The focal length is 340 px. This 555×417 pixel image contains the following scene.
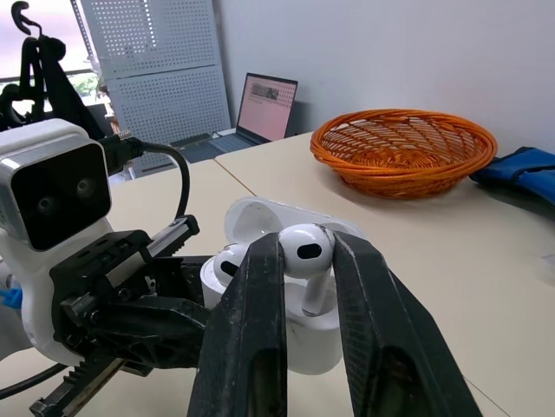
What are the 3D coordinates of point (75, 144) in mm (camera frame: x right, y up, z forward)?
(-88, 28, 144)

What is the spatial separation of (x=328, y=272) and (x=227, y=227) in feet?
0.184

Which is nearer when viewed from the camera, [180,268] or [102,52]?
[180,268]

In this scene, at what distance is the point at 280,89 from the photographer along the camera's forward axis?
1.007 meters

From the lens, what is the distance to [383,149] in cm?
63.9

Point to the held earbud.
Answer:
[314, 287]

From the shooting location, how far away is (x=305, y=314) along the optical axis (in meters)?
0.107

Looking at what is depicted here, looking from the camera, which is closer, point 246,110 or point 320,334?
point 320,334

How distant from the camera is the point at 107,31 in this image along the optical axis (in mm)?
1211

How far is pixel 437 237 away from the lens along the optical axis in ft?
1.432

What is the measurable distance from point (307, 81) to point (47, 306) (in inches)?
36.71

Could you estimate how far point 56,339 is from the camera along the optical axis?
141mm

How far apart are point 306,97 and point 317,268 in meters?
0.956

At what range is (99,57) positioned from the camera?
1.239 metres

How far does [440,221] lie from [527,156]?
17.1 centimetres

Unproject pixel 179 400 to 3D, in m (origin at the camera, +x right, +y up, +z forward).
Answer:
(-0.082, -0.156, 0.272)

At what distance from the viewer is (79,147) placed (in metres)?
0.144

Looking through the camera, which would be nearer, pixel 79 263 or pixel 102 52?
pixel 79 263
